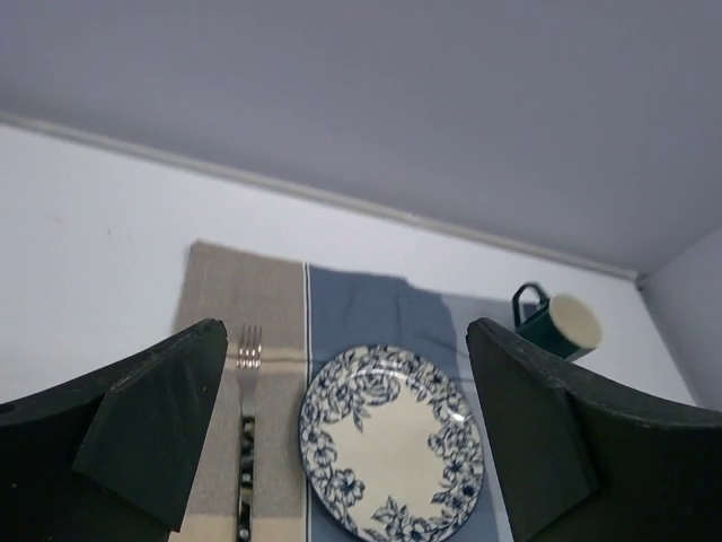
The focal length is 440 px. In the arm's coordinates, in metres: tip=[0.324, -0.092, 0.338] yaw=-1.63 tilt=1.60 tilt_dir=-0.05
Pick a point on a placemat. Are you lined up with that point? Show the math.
Placemat: pixel (314, 311)
Going straight down, the gripper lands at: (221, 525)
Offset right in the picture ≈ 0.063 m
Offset up in the picture ≈ 0.239 m
Picture right, in the arm's axes = (cos(yaw), sin(yaw)) = (cos(-1.63), sin(-1.63)) = (-0.059, -0.998)
Picture up, in the arm's axes = (-sin(yaw), cos(yaw)) = (0.998, -0.059)
Move = offset right × picture right + offset up × picture up = 0.063 × (-0.059, -0.998) + 0.239 × (0.998, -0.059) = (0.235, -0.077) m
Goal = tip + move = (0.324, -0.092) + (0.235, -0.077) = (0.559, -0.169) m
Distance to move = √(0.235² + (-0.077)²) = 0.247 m
Lined up (within 0.02 m)? 0.247 ≥ 0.02, so no
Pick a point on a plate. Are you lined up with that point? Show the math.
Plate: pixel (392, 457)
Going straight down, the gripper lands at: (221, 525)
Offset right in the picture ≈ 0.162 m
Offset up in the picture ≈ 0.076 m
Picture right, in the arm's axes = (cos(yaw), sin(yaw)) = (cos(-1.63), sin(-1.63)) = (-0.059, -0.998)
Picture up, in the arm's axes = (-sin(yaw), cos(yaw)) = (0.998, -0.059)
Move = offset right × picture right + offset up × picture up = 0.162 × (-0.059, -0.998) + 0.076 × (0.998, -0.059) = (0.066, -0.166) m
Goal = tip + move = (0.324, -0.092) + (0.066, -0.166) = (0.390, -0.258) m
Distance to move = √(0.066² + (-0.166)²) = 0.179 m
Lined up (within 0.02 m)? 0.179 ≥ 0.02, so no
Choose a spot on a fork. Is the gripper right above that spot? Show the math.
Fork: pixel (249, 344)
Going straight down, the gripper lands at: (221, 525)
Offset right in the picture ≈ -0.005 m, ignoring height (the point only appears right of the landing spot because of the viewpoint)
Offset up in the picture ≈ 0.176 m
Picture right, in the arm's axes = (cos(yaw), sin(yaw)) = (cos(-1.63), sin(-1.63)) = (-0.059, -0.998)
Picture up, in the arm's axes = (-sin(yaw), cos(yaw)) = (0.998, -0.059)
Move = offset right × picture right + offset up × picture up = -0.005 × (-0.059, -0.998) + 0.176 × (0.998, -0.059) = (0.176, -0.005) m
Goal = tip + move = (0.324, -0.092) + (0.176, -0.005) = (0.500, -0.097) m
Distance to move = √(0.176² + (-0.005)²) = 0.176 m
Lined up (within 0.02 m)? 0.176 ≥ 0.02, so no
